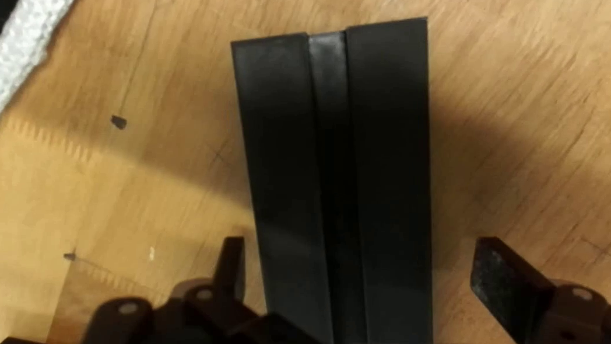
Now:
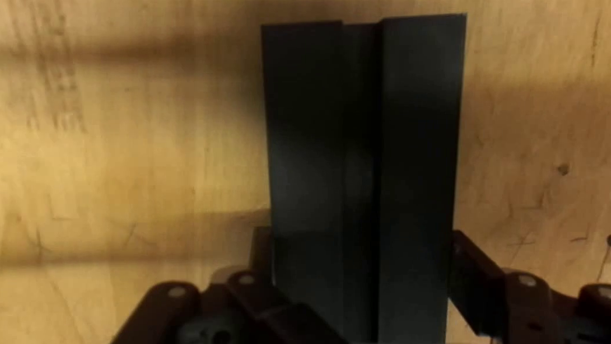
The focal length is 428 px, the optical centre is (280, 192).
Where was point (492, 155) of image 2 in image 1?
out of view
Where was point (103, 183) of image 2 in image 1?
out of view
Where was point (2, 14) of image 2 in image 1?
out of view
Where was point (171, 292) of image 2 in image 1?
on the gripper
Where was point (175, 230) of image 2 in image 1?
out of view
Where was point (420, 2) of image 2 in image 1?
out of view
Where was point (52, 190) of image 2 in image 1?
out of view
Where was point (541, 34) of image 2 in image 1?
out of view
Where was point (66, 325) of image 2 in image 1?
out of view
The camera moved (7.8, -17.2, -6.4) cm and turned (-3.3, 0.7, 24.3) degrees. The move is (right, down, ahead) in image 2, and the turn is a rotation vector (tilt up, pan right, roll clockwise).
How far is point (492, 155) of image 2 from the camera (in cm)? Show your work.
In image 1: out of view, so can't triangulate
Depth by eye ≈ 18.0 cm
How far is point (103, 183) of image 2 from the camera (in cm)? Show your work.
In image 1: out of view, so can't triangulate
Depth by eye ≈ 17.5 cm
